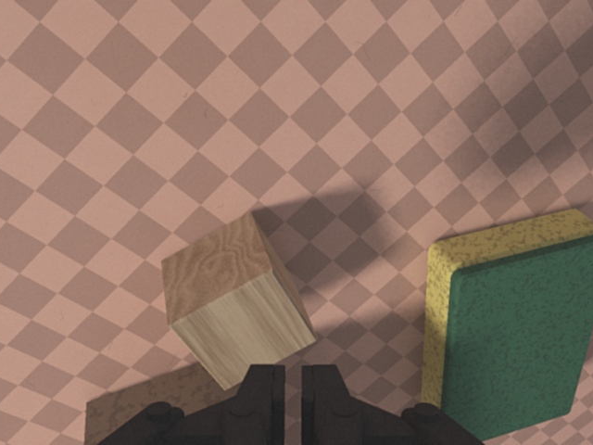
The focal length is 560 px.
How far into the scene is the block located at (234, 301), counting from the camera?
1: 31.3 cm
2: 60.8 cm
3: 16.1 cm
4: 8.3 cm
3
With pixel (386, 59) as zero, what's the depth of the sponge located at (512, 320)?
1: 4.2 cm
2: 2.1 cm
1
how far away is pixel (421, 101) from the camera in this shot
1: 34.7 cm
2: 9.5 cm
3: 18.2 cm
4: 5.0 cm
3
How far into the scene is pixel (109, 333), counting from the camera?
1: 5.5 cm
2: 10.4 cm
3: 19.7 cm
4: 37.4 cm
3
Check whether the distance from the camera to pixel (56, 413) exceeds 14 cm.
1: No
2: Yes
2
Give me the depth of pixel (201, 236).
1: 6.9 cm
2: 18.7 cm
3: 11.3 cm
2
